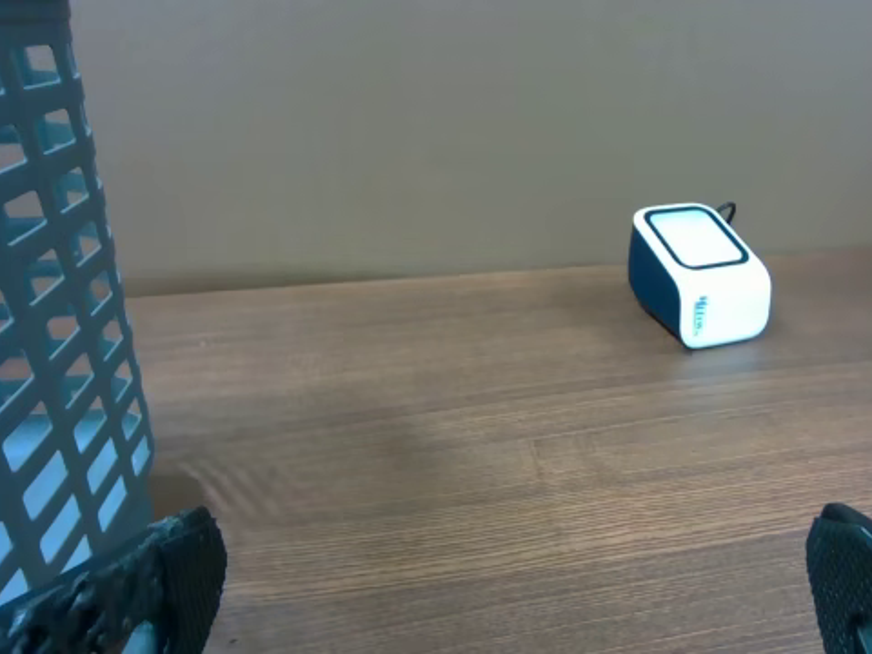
> width check, the white barcode scanner at [702, 284] vs 30cm: is it wider
[1] No
[2] Yes
1
